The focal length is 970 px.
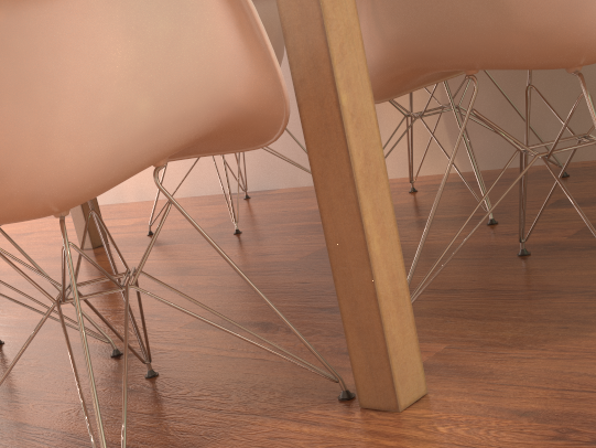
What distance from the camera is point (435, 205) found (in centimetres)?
178

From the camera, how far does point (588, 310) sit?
5.68 ft

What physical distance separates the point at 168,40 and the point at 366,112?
0.31 meters

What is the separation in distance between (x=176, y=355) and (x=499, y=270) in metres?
0.69

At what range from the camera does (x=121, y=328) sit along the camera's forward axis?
2279 millimetres

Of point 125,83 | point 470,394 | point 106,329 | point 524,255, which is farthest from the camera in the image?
point 106,329

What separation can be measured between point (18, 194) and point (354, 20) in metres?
0.52

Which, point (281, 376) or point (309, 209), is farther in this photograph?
point (309, 209)

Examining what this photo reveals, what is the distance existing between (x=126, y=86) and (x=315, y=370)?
1.82ft

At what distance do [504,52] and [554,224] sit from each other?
874mm

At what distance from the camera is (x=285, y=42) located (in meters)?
1.39

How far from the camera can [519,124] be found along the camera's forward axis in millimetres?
3150

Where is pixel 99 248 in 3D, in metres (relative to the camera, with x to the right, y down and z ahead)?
(-0.71, 0.09, 3.44)

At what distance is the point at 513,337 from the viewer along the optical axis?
1.68 m

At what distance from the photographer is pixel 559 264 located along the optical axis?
80.4 inches

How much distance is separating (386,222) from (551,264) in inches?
29.0

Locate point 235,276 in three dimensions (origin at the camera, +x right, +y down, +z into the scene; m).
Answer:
(-0.16, 0.14, 2.56)

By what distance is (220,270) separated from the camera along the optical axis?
8.72ft

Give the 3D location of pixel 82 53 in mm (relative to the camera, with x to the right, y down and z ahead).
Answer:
(-261, -205, 1181)

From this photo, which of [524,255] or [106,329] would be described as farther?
[106,329]

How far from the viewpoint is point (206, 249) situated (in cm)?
299

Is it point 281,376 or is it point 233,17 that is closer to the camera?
point 233,17

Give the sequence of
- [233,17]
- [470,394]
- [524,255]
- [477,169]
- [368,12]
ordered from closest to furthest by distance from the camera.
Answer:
[233,17] < [470,394] < [368,12] < [524,255] < [477,169]
